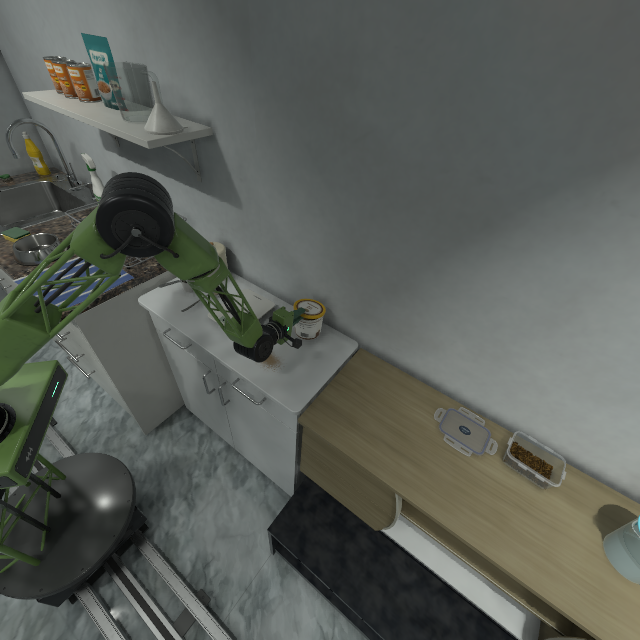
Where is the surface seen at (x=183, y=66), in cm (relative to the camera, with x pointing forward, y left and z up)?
(102.5, 42.9, 79.6)

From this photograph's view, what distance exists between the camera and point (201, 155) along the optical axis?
1.196 meters

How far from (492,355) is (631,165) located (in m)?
0.514

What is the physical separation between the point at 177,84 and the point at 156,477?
5.541 ft

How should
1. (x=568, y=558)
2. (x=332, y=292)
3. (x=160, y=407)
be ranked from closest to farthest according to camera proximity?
1. (x=568, y=558)
2. (x=332, y=292)
3. (x=160, y=407)

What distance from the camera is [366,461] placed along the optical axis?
904 mm

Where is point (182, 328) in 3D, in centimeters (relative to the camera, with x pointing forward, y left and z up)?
(120.4, 50.7, -3.1)

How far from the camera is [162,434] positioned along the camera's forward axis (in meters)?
1.784

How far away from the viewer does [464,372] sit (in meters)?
1.008

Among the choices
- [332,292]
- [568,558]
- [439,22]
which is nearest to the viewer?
[439,22]

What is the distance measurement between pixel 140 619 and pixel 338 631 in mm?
762

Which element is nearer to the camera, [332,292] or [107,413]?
[332,292]

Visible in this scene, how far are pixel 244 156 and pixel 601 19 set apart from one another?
893mm

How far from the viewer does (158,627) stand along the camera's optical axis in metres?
1.218

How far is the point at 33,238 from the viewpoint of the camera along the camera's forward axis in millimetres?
1386

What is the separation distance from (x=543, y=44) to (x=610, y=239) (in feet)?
1.205

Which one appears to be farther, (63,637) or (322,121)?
(63,637)

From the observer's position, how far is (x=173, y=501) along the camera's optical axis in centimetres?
155.1

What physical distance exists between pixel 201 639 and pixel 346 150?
1.758 metres

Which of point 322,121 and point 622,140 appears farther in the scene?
point 322,121

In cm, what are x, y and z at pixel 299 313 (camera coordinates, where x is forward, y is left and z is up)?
(108.9, 6.8, 2.2)

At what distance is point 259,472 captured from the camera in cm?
167.5

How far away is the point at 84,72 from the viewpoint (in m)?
1.156
